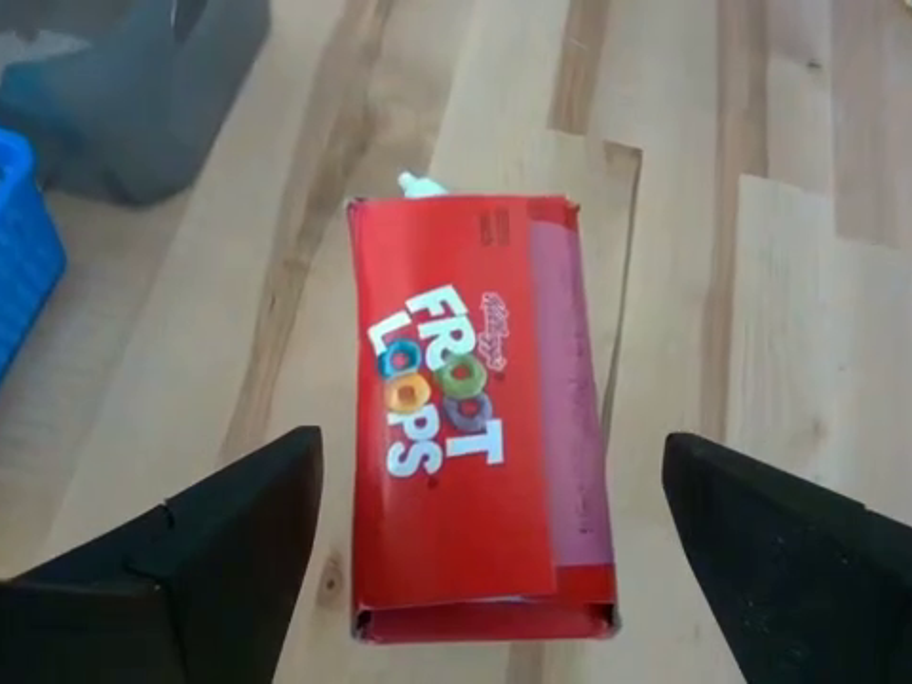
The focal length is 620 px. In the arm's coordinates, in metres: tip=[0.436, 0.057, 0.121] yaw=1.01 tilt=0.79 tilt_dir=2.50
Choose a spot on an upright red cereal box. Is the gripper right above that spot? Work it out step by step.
Upright red cereal box: at (477, 466)
Spot straight below the gripper: (497, 454)
Offset right in the image ≈ -0.007 m
Offset up in the image ≈ -0.008 m
Image right, in the arm's axes = (cos(yaw), sin(yaw)) = (cos(1.01), sin(1.01)) = (0.532, 0.847)
Image up, in the arm's axes = (-sin(yaw), cos(yaw)) = (-0.847, 0.532)
Move = offset right · image right + offset up · image up = -0.007 · (0.532, 0.847) + (-0.008) · (-0.847, 0.532) = (0.003, -0.010) m
New position = tip + move = (0.436, 0.057) + (0.003, -0.010) = (0.439, 0.047) m
Length of the move = √(0.003² + (-0.010)²) = 0.010 m
Lined up (within 0.02 m)? 0.010 < 0.02, so yes
